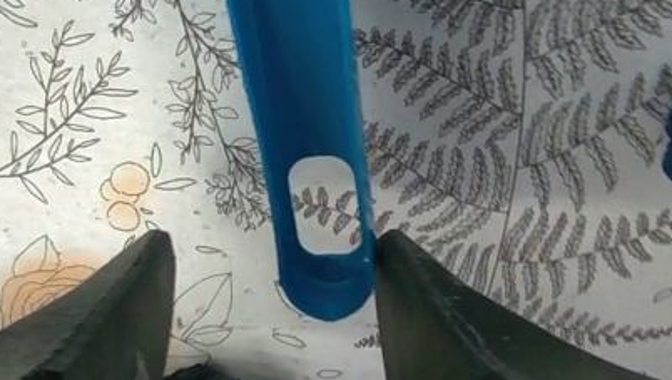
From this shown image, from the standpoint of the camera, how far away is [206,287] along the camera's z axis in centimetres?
18.1

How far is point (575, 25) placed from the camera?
14.8cm

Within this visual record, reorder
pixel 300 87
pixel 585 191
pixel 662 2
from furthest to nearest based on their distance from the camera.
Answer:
pixel 585 191
pixel 662 2
pixel 300 87

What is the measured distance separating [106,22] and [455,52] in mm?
73

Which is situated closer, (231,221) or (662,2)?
(662,2)

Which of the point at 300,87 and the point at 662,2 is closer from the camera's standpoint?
the point at 300,87

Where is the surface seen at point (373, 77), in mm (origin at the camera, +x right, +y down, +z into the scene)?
(8, -24, 154)

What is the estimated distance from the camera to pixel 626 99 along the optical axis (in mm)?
156

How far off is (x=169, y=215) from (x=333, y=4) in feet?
0.25

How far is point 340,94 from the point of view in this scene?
122 mm

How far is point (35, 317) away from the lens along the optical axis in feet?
0.31

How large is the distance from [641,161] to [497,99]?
3.5 centimetres

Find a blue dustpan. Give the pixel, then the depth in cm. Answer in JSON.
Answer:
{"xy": [305, 116], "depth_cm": 12.3}

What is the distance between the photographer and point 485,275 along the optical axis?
0.584 ft

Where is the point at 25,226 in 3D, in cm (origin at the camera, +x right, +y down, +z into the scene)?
(-7.6, 0.9, 17.2)

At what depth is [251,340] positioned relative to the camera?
0.620 feet

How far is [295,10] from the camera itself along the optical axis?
0.384 feet

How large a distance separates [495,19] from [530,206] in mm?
45
